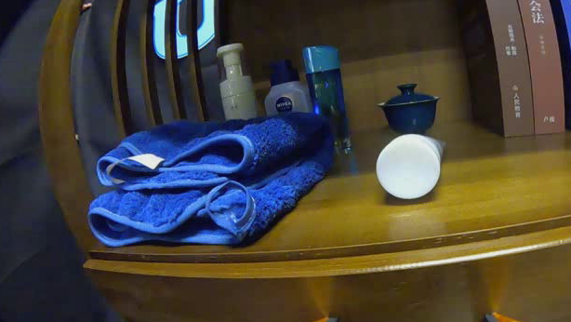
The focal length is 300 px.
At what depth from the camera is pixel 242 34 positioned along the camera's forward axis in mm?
492

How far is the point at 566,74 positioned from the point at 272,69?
1.129ft

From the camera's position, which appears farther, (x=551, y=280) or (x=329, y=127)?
(x=329, y=127)

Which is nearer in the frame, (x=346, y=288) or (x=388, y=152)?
(x=346, y=288)

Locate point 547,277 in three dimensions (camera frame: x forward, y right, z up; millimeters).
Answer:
(83, 105, -56)

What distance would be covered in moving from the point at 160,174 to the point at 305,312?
0.473 feet

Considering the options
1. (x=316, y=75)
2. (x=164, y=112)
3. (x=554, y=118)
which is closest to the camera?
(x=554, y=118)

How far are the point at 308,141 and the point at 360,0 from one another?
323mm

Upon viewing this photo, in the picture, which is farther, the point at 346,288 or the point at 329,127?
the point at 329,127

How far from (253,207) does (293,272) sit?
48 mm

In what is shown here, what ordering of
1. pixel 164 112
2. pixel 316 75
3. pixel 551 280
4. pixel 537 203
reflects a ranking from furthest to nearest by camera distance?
pixel 164 112 → pixel 316 75 → pixel 537 203 → pixel 551 280

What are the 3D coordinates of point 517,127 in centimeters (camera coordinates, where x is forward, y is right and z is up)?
(23.6, 22.2, 4.6)

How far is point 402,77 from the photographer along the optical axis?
1.367ft

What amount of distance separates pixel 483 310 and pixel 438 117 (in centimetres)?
38.0

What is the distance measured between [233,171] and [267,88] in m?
0.341

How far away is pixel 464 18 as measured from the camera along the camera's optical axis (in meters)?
0.321

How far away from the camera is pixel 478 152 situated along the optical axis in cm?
21.7

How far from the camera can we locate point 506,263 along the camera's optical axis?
0.090m

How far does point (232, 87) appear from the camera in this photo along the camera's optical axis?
0.376 m

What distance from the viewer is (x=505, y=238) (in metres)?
0.098

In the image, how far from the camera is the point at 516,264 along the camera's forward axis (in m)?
0.088

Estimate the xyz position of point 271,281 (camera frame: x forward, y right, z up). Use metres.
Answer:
(0.131, -0.010, -0.061)

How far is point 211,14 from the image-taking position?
1.542 ft
